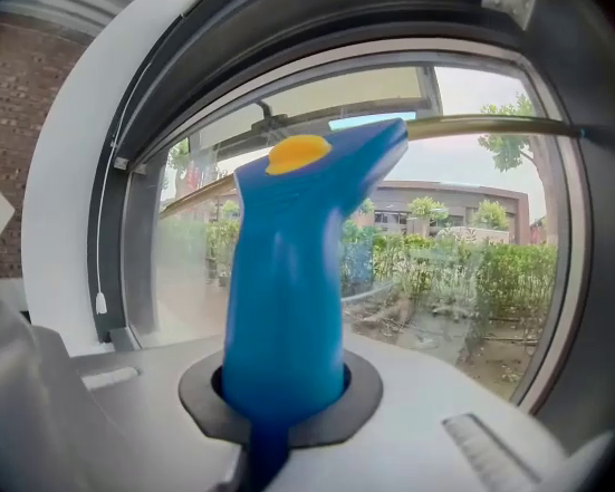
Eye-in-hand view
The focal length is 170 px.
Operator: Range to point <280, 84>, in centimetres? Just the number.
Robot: 13.4
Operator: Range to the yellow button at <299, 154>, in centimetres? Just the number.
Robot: 6.9
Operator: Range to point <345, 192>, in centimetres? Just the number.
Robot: 6.0
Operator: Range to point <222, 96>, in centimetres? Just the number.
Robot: 15.2
